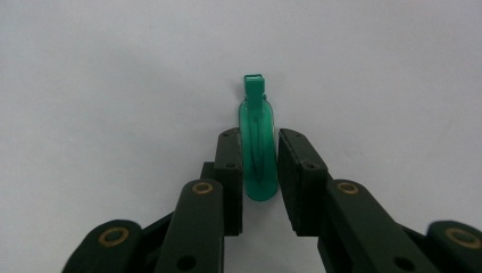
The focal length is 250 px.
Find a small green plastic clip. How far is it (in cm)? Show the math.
Location: (259, 179)
Edge pixels: (252, 75), (262, 201)
Size in the image = sqrt((262 - 252)**2 + (201 - 75)**2) = 126 px
Actual size ~ 4.7 cm
Depth = focal length * actual size / size in the image = 250 * 4.7 / 126 = 9.3 cm
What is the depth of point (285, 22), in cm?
10.6
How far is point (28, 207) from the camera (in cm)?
11.3
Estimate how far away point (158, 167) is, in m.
0.111
